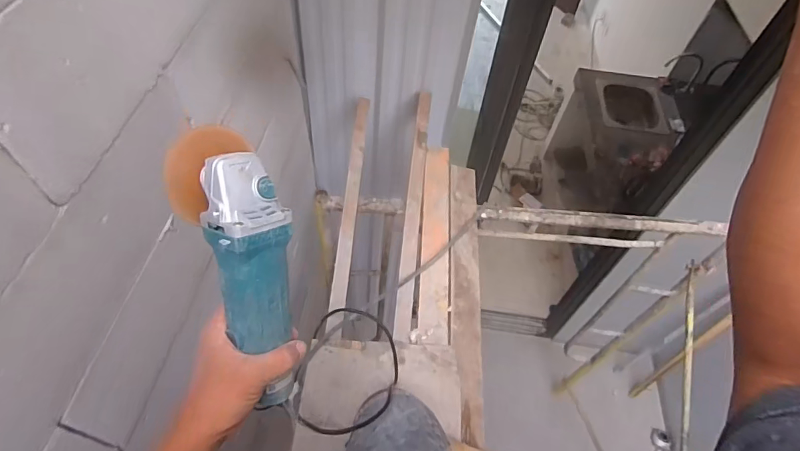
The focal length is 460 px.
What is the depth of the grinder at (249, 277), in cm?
43.0
